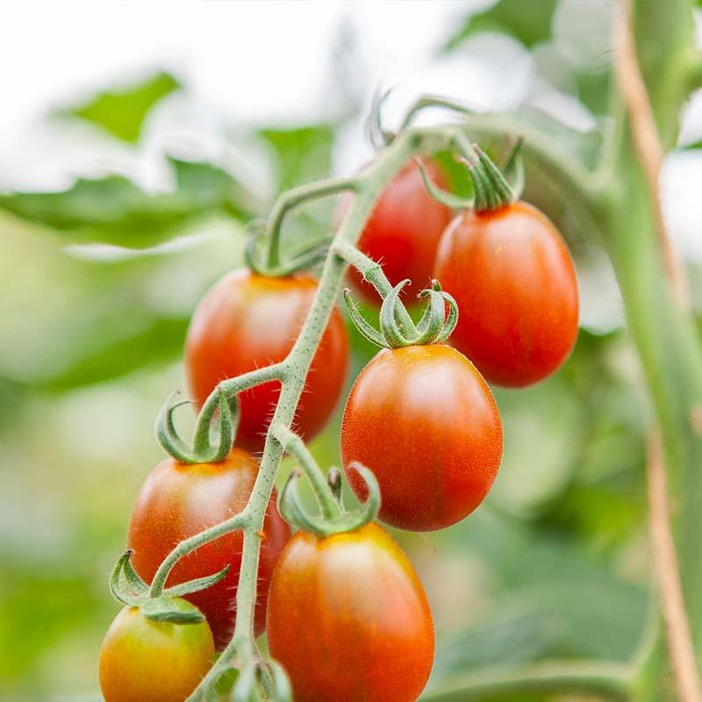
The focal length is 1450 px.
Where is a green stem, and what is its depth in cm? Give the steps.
Position in the image: (298, 369)
Edges: (197, 698), (399, 137)
Span in pixels = √((399 - 197)² + (698 - 137)²) = 596 px
Actual span ≈ 12.2 cm
Depth = focal length · actual span / span in pixels = 1450 · 12.2 / 596 = 29.7 cm
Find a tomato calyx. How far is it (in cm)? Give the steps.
Position in the image: (163, 601)
Edges: (110, 583), (204, 617)
Span in pixels = √((204 - 110)² + (617 - 583)²) = 100 px
Actual span ≈ 1.9 cm
Depth = focal length · actual span / span in pixels = 1450 · 1.9 / 100 = 27.6 cm
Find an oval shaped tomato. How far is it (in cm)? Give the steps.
Position in the image: (194, 513)
Edges: (171, 459), (257, 634)
Span in pixels = √((257 - 171)² + (634 - 459)²) = 195 px
Actual span ≈ 4.1 cm
Depth = focal length · actual span / span in pixels = 1450 · 4.1 / 195 = 30.5 cm
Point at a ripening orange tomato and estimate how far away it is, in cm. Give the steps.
Position in the image: (423, 435)
Edges: (409, 347), (437, 528)
Span in pixels = √((437 - 409)² + (528 - 347)²) = 183 px
Actual span ≈ 3.7 cm
Depth = focal length · actual span / span in pixels = 1450 · 3.7 / 183 = 29.3 cm
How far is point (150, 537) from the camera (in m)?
0.307
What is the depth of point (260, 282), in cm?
35.9
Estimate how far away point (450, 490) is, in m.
0.291
